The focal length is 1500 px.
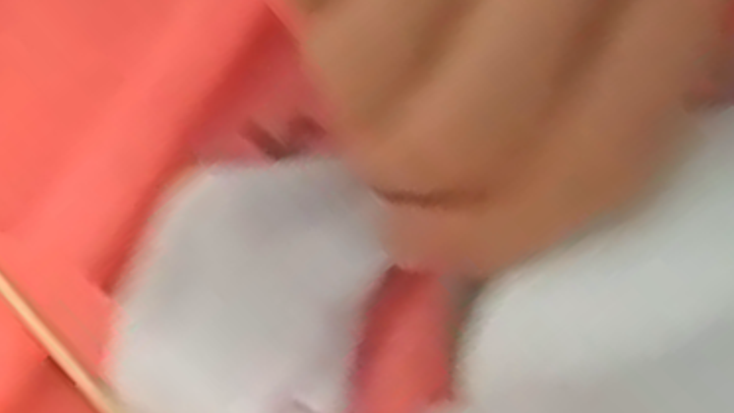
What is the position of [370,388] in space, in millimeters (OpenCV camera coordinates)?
(1, 34, 277)

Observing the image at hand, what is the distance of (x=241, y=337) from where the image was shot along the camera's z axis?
27.2cm

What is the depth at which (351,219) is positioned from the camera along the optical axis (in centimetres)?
28.6

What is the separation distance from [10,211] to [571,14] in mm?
127

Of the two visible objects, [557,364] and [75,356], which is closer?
[557,364]

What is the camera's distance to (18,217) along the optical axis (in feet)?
0.92

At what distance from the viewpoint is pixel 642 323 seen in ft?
0.70

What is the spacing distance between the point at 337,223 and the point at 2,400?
7.1cm

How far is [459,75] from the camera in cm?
20.7

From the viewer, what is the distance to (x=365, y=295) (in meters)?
0.28

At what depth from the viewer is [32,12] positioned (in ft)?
0.96

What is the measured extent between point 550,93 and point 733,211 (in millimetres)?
37

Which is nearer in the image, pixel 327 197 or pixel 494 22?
pixel 494 22

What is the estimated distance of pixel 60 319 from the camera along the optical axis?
0.28 meters

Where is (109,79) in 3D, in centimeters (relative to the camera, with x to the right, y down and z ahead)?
(-5.0, -2.5, 28.9)

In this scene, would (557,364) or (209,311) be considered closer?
(557,364)

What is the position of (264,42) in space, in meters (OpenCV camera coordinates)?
(-0.021, -0.033, 0.302)

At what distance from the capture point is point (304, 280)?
0.28 meters

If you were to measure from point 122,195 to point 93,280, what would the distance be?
0.056 ft

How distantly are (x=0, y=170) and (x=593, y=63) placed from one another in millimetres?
129
